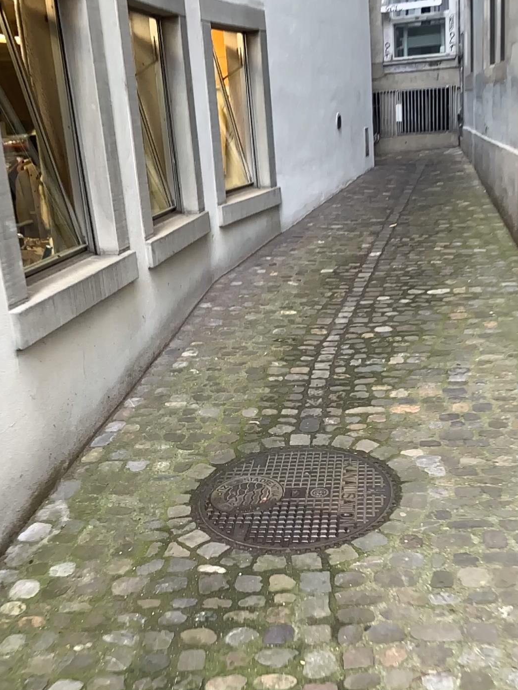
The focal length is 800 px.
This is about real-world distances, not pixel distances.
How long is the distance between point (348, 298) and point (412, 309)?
0.47 metres

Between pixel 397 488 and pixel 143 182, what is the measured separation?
2.12 m

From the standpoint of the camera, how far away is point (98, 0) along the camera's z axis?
363 centimetres

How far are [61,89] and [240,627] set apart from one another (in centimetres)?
250

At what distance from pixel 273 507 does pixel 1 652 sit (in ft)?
3.26

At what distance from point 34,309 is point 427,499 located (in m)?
1.57

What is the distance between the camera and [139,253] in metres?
3.93

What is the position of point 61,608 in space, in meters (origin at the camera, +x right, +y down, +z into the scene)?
(-0.59, 0.78, 2.37)

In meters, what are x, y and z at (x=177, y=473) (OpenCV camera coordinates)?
(-0.32, 0.50, 3.07)

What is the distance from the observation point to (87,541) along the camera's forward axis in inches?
106

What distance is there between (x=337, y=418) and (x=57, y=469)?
1170 millimetres

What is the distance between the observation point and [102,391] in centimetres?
360

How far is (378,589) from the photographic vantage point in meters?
2.29

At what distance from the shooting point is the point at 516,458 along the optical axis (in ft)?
9.52

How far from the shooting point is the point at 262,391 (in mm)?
3722

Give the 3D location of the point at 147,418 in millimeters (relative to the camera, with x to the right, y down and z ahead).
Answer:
(-500, 326, 3565)

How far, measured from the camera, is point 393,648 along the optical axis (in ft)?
6.74

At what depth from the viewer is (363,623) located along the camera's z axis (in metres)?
2.16
